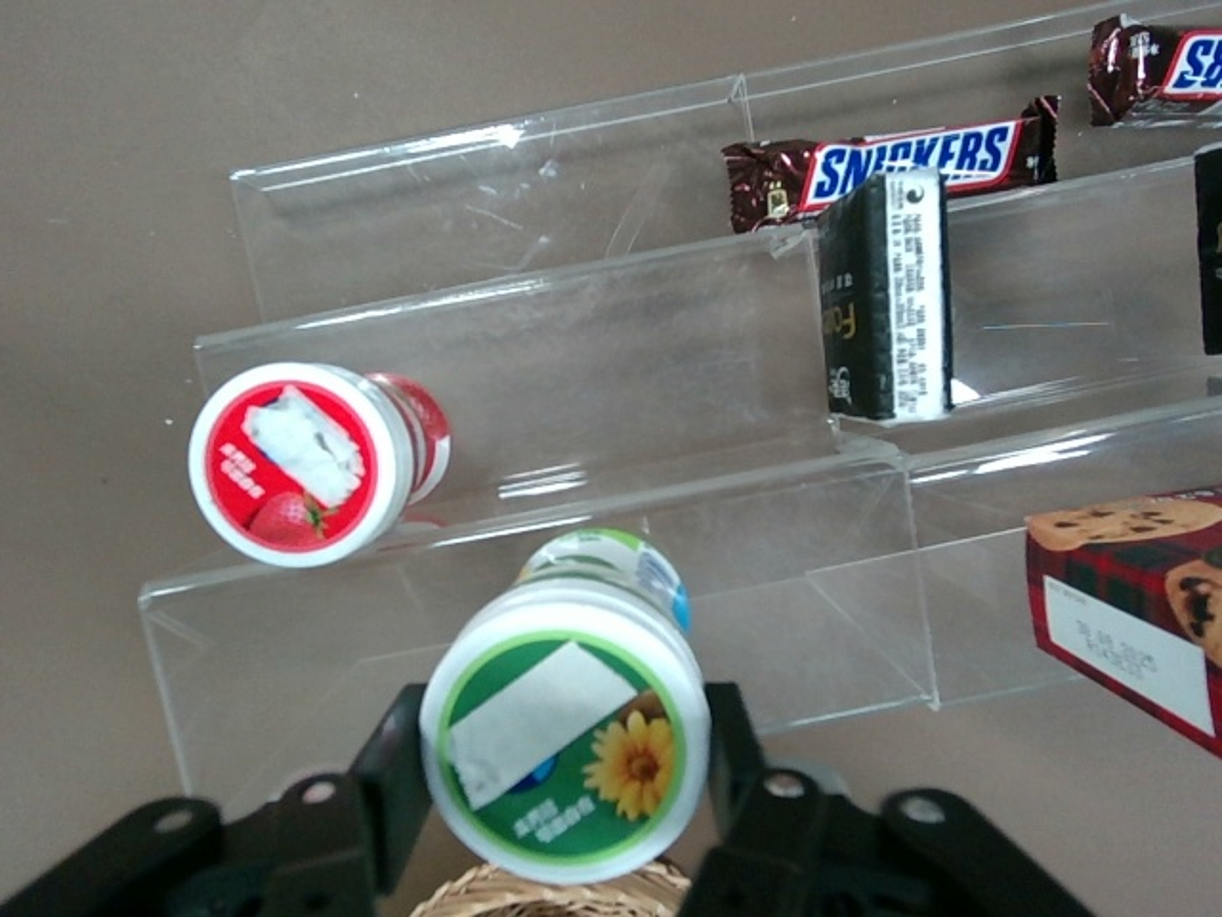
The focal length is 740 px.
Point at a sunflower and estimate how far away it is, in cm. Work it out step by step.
Location: (632, 765)
Endpoints: (617, 805), (645, 720)
Size in the image = sqrt((645 - 617)^2 + (805 - 720)^2) = 89 px
Real size ≈ 1.7 cm
Distance = focal length * real size / size in the image = 740 * 1.7 / 89 = 14.1 cm
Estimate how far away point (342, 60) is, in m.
0.348
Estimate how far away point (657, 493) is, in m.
0.225
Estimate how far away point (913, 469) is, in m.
0.222
